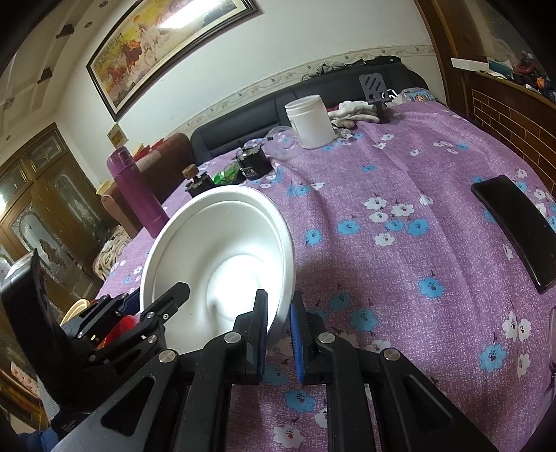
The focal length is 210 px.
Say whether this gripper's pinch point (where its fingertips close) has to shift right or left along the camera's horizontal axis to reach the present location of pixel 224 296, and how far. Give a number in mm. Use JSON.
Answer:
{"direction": "left", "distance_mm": 45}

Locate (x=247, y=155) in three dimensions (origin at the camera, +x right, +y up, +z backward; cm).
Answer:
(-5.5, 17.5, -41.7)

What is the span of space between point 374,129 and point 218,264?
1.349ft

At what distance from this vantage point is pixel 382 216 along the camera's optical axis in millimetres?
223

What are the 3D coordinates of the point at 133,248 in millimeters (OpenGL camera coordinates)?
(-369, -23, -472)

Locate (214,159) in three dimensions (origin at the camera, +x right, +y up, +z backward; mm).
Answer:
(-223, 299, -735)

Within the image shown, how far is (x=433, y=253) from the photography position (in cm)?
16.0

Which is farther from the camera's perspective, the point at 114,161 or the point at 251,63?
the point at 251,63

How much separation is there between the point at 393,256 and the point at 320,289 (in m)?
0.078

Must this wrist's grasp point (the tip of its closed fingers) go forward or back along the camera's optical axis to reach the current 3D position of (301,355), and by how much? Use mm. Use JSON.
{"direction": "back", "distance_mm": 58}

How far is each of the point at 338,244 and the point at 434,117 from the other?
0.404 metres

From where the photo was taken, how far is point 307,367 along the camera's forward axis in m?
0.066

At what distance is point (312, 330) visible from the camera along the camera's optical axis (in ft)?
0.279

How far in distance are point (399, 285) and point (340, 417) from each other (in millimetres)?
149

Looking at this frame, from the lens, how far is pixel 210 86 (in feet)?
4.645

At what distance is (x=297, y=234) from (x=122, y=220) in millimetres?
1502

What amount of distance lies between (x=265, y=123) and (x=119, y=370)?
5.166 feet

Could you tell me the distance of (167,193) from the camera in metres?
1.554

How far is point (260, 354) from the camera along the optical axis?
75 mm

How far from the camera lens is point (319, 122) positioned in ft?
1.293

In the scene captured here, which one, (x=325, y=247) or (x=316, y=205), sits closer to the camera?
(x=325, y=247)

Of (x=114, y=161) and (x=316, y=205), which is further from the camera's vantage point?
(x=114, y=161)

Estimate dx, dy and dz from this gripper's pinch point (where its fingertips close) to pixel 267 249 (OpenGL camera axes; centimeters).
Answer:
(-0.7, 2.9, -3.9)

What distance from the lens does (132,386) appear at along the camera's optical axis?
4.7 cm

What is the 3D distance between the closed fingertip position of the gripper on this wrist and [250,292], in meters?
0.049

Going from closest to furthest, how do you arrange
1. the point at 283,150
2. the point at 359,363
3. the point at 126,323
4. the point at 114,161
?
the point at 359,363 → the point at 126,323 → the point at 114,161 → the point at 283,150

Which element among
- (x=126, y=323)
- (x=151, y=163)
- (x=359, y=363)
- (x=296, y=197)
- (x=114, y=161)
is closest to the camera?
(x=359, y=363)
